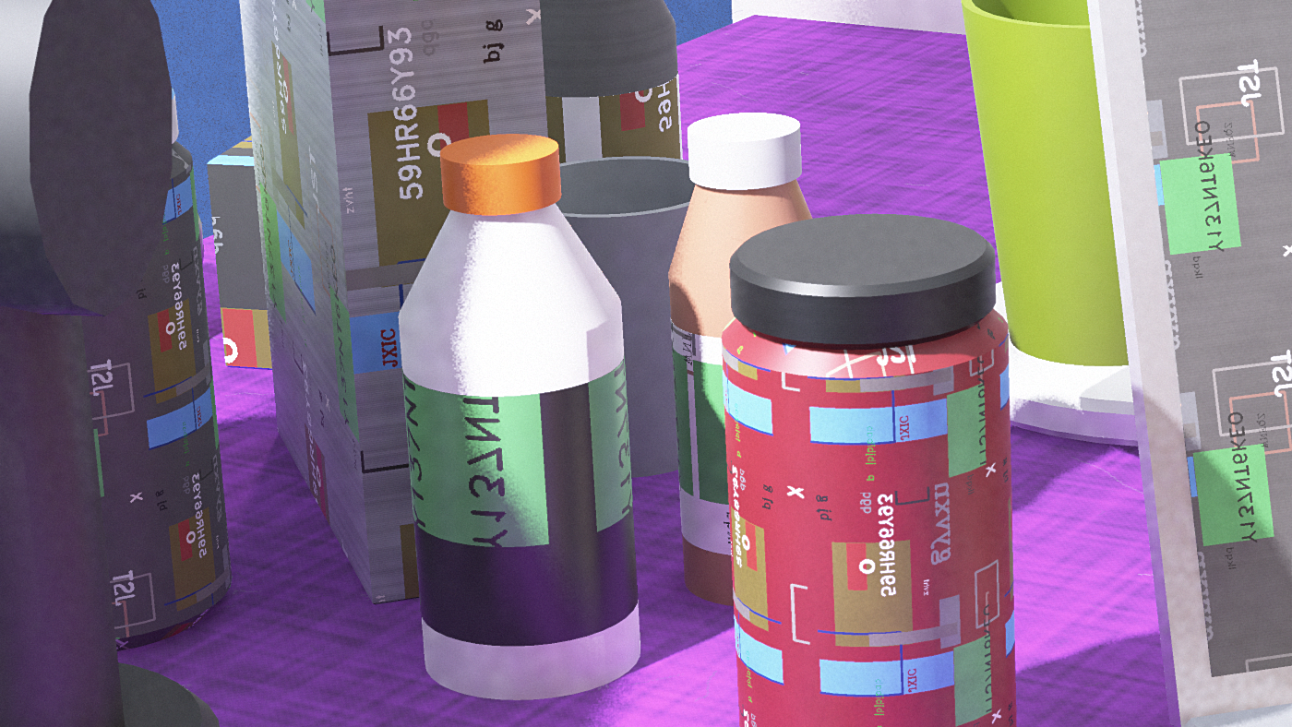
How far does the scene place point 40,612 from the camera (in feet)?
2.630

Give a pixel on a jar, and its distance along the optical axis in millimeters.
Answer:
(869, 476), 809 millimeters

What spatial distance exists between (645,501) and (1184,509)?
0.234 m

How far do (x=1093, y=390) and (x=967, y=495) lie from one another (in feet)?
0.931

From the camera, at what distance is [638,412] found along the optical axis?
3.526 ft

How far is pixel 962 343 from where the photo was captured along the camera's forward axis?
81.1cm

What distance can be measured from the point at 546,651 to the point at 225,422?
0.840ft

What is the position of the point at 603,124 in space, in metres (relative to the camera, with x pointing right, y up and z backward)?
(-0.014, 0.076, -1.143)

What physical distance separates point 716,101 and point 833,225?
2.200ft

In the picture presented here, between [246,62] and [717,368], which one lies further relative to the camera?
[246,62]

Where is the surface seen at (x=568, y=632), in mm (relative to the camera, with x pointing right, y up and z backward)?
(-20, -69, -926)

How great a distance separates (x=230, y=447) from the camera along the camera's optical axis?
112.8cm

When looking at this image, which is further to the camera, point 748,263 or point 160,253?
point 160,253

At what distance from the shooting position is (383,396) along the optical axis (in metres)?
0.979

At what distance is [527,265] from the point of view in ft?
2.967

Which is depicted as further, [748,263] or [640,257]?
[640,257]

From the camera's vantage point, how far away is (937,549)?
0.818 metres

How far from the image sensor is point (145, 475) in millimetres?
959
